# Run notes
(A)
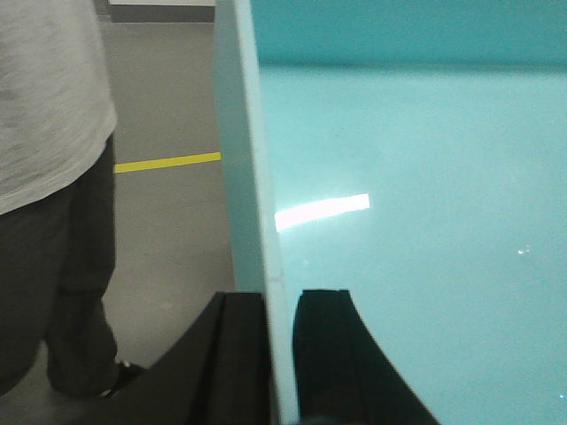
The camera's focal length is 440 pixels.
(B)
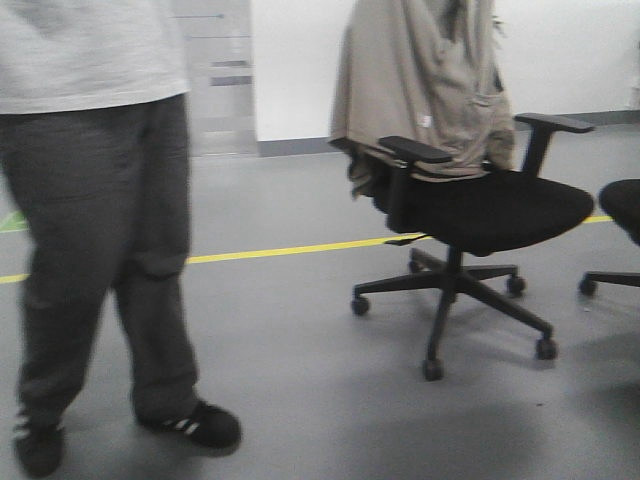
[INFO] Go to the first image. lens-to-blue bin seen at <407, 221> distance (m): 0.221
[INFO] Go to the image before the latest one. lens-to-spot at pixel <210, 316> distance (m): 0.099
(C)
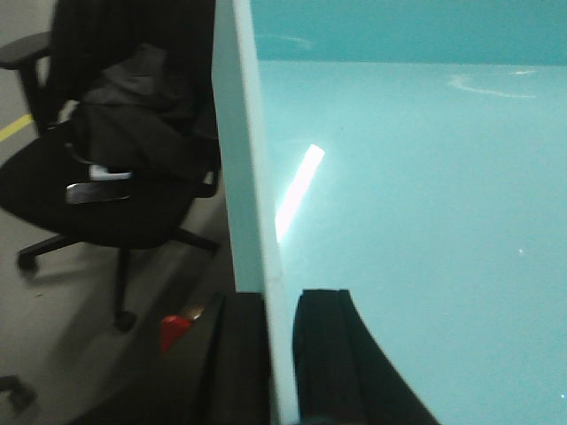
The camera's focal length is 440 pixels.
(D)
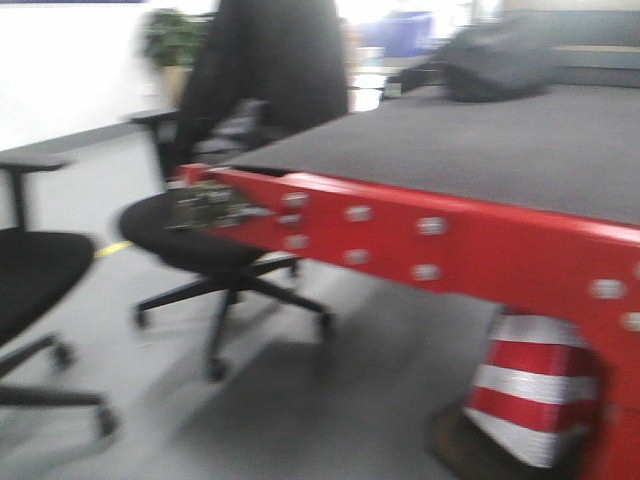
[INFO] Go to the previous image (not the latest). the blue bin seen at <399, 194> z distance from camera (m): 0.223
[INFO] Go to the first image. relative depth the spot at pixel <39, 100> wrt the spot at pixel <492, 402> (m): 0.254
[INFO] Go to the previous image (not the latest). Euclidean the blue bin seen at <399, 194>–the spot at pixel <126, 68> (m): 0.951
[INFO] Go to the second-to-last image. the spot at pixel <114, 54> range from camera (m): 1.051
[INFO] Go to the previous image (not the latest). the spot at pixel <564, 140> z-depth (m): 0.258
